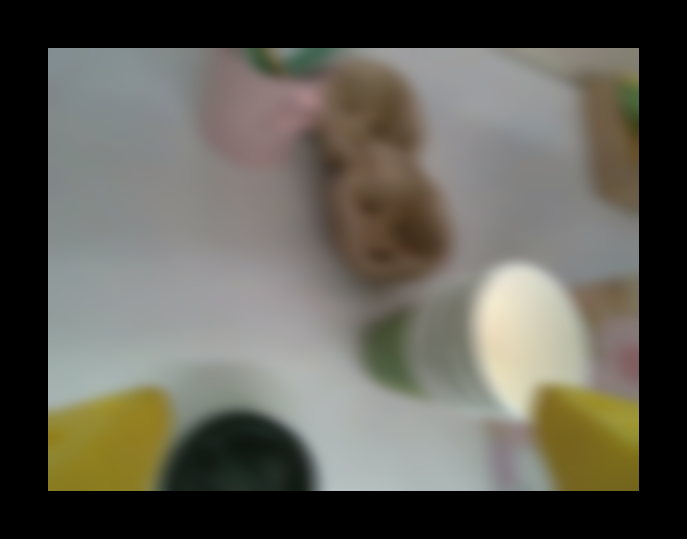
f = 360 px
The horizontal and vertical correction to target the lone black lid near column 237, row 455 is 7.1 centimeters left and 13.9 centimeters down.
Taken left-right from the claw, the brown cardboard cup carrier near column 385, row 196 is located 3.6 centimeters right.
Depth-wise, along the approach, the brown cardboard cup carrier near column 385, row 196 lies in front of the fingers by 26.9 centimeters.
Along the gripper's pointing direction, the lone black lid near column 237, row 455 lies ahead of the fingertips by 8.9 centimeters.
